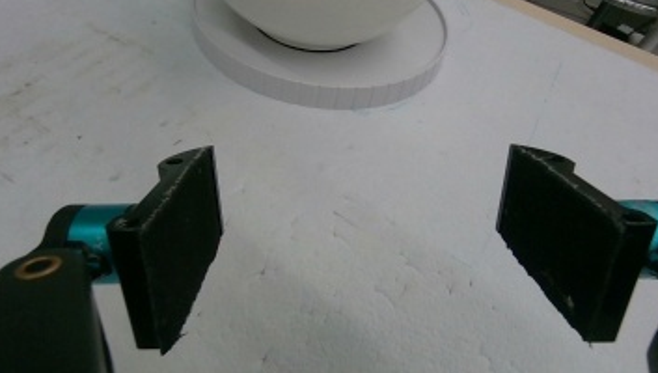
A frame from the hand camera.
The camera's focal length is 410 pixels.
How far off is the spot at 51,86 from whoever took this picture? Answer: It's 0.206 meters away.
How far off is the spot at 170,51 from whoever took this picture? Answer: It's 0.237 meters away.
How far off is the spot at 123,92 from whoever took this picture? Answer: It's 0.211 meters away.
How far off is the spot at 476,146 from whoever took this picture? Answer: It's 0.223 meters away.
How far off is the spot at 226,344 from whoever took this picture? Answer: It's 0.141 meters away.
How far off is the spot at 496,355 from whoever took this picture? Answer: It's 0.152 meters away.
